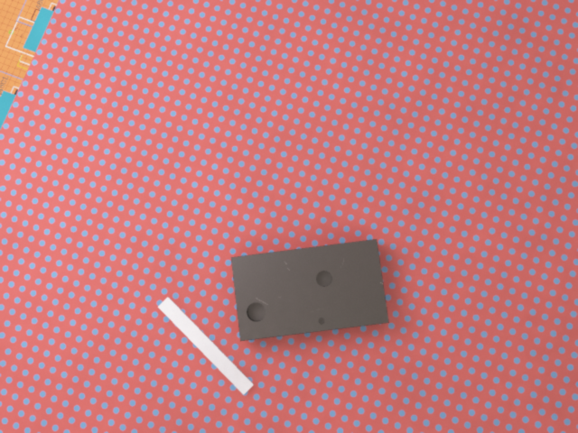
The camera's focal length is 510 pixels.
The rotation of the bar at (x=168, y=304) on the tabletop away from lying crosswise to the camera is 44°.
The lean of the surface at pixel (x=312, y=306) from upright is 90°.
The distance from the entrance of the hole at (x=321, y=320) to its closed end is 0.3 cm.
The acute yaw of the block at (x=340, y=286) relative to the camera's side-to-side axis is 7°.
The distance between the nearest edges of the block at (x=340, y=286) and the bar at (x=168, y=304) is 2.4 cm.
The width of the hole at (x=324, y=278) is 1.5 cm.
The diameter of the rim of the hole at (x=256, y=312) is 1.8 cm.
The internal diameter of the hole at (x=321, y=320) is 0.6 cm.
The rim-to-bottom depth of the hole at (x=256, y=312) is 0.9 cm.
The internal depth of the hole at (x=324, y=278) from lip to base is 0.6 cm.
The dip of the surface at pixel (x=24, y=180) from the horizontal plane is 0°.
